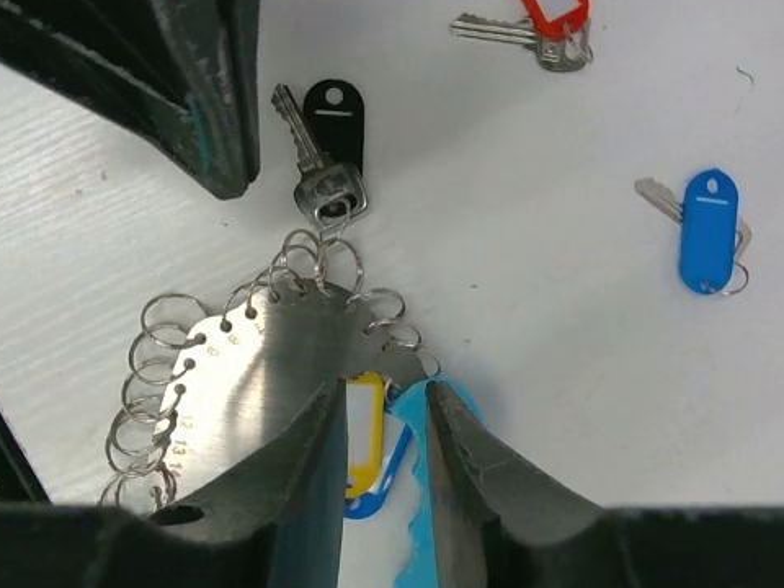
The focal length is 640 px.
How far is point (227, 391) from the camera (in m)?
0.23
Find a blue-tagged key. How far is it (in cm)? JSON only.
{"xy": [706, 262], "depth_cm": 24.5}
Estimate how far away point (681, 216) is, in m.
0.25
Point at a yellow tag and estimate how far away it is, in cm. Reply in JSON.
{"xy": [365, 391], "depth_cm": 23.3}
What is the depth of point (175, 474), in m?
0.23
